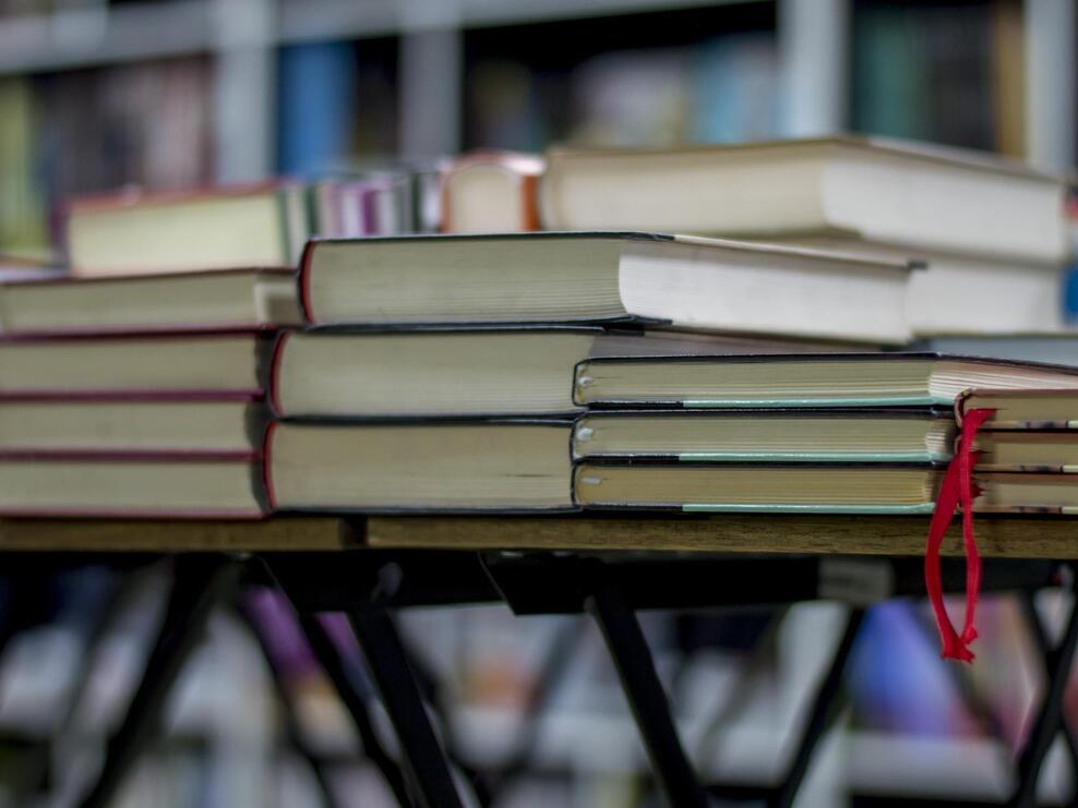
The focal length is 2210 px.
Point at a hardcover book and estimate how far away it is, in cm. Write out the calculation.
Pixel: (603, 285)
Opposite edges: (300, 275), (902, 296)
Apparent size = √((902 − 300)² + (296 − 275)²) = 602 px
Physical size ≈ 25.0 cm
Distance = focal length × physical size ÷ apparent size = 2210 × 25.0 ÷ 602 = 91.8 cm
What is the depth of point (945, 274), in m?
1.082
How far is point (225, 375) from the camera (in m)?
0.960
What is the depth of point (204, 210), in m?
1.110
